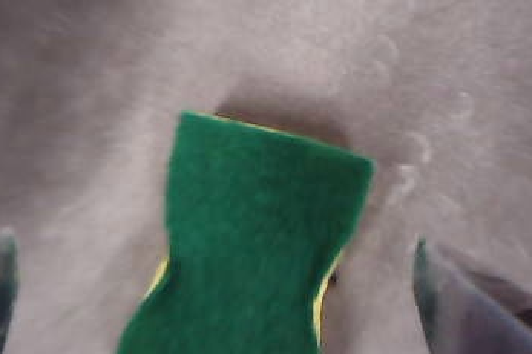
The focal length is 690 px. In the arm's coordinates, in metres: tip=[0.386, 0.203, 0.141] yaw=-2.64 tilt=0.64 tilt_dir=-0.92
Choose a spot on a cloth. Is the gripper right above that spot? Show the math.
Cloth: at (244, 284)
Going straight down, the gripper lands at: (247, 275)
Gap right in the picture ≈ -0.001 m
Gap up in the picture ≈ -0.003 m
Picture right, in the arm's axes = (cos(yaw), sin(yaw)) = (cos(-2.64), sin(-2.64)) = (-0.877, -0.481)
Picture up, in the arm's axes = (-sin(yaw), cos(yaw)) = (0.481, -0.877)
Move = gap right × picture right + gap up × picture up = -0.001 × (-0.877, -0.481) + (-0.003) × (0.481, -0.877) = (-0.001, 0.003) m
Target = tip + move = (0.386, 0.203) + (-0.001, 0.003) = (0.385, 0.206) m
Distance to move = √((-0.001)² + 0.003²) = 0.003 m
Lined up (within 0.02 m)? 0.003 < 0.02, so yes
